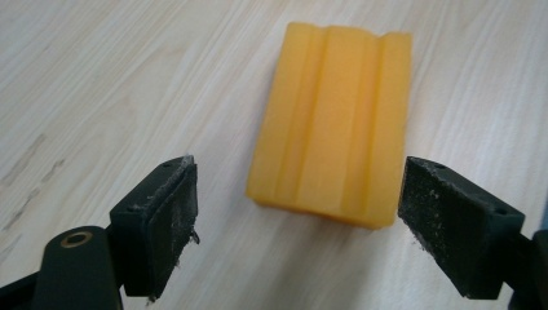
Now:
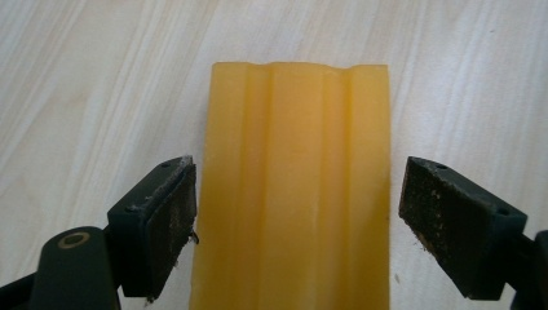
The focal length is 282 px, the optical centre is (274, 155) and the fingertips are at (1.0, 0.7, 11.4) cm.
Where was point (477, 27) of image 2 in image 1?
[483, 33]
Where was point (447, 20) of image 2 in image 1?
[460, 25]
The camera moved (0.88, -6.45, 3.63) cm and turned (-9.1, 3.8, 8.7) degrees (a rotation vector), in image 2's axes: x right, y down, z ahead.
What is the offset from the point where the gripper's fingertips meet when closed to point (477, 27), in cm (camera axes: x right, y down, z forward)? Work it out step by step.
In image 1: (483, 33)
Lens distortion: small
Without the rotation = (483, 33) rotated by (9.1, -3.8, -8.7) degrees = (448, -49)
Disparity in y = -49 - 27 = -76 px
Pixels from centre = -49 - 155 = -204 px
Depth = (focal length × move down - pixels from centre × move ahead) / disparity = (282 × (-6.45) - (-204) × 3.63) / (-76) = (-1818.9 - (-740.52)) / (-76) = -1078.38 / (-76) = 14.2 cm
Right of the camera ≈ 10.4 cm
Down from the camera ≈ -6.5 cm
From the fingertips = (right, down, depth) - fingertips = (10.4, -6.5, 14.2) - (1.0, 0.7, 11.4) = (9.4, -7.2, 2.8) cm
If I closed now, would that point be between the fingertips? no
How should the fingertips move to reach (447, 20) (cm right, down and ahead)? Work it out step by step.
In image 1: (460, 25)
Lens distortion: small
Without the rotation = (460, 25) rotated by (9.1, -3.8, -8.7) degrees = (425, -55)
Disparity in y = -55 - 20 = -75 px
Pixels from centre = -55 - 155 = -210 px
Depth = (focal length × move down - pixels from centre × move ahead) / disparity = (282 × (-6.45) - (-210) × 3.63) / (-75) = (-1818.9 - (-762.3)) / (-75) = -1056.6 / (-75) = 14.1 cm
Right of the camera ≈ 8.8 cm
Down from the camera ≈ -6.9 cm
From the fingertips = (right, down, depth) - fingertips = (8.8, -6.9, 14.1) - (1.0, 0.7, 11.4) = (7.8, -7.6, 2.7) cm
If I closed now, would that point be between the fingertips? no
